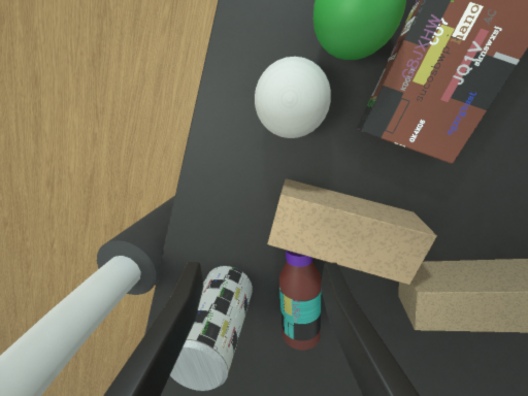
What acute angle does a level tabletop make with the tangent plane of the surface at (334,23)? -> 44 degrees.
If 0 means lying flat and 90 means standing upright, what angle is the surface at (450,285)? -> 90 degrees.
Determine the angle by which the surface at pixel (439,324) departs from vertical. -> 90 degrees.
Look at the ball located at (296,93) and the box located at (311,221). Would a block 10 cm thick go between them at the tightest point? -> No.
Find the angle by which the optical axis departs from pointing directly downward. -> 23 degrees.
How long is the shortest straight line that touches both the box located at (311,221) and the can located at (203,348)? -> 9 cm.
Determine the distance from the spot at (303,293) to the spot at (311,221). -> 9 cm.
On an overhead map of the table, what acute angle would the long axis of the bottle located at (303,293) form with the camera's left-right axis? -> 86 degrees.
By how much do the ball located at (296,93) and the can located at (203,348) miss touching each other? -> 19 cm.
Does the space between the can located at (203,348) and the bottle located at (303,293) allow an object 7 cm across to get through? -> No.
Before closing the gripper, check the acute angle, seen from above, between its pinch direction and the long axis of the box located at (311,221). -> 12 degrees.
